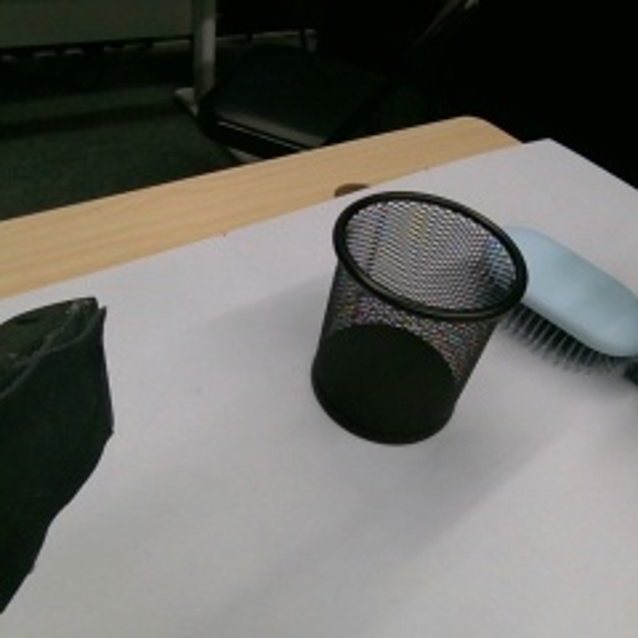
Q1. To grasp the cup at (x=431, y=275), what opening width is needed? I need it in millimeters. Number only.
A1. 74

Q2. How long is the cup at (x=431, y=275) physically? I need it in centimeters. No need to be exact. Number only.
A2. 13

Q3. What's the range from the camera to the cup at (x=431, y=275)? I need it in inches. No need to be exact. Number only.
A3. 12

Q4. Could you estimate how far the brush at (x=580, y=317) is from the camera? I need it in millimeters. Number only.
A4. 342

